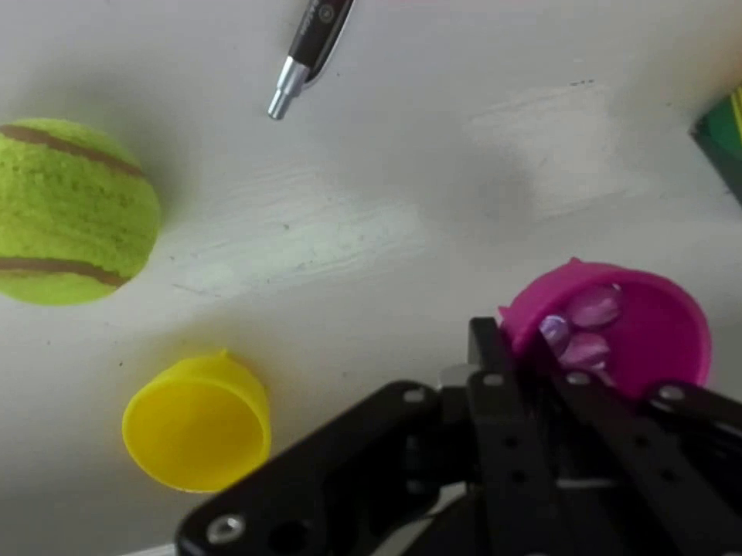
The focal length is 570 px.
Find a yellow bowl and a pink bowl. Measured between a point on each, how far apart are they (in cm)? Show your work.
Yellow bowl: pixel (196, 433), depth: about 25.4 cm
Pink bowl: pixel (667, 324), depth: about 17.0 cm
Gap in the image plane: about 18.0 cm
Depth gap = 25.4 - 17.0 = 8.4 cm
Distance = sqrt(gap in the image plane^2 + depth gap^2) = sqrt(18.0^2 + 8.4^2) = 19.9 cm
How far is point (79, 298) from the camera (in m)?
0.190
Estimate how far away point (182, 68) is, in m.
0.207
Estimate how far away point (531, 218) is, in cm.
23.9
